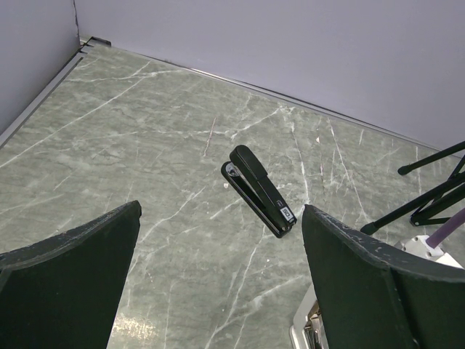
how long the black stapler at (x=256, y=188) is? 14.5 centimetres
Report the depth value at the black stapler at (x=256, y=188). 43.3 centimetres
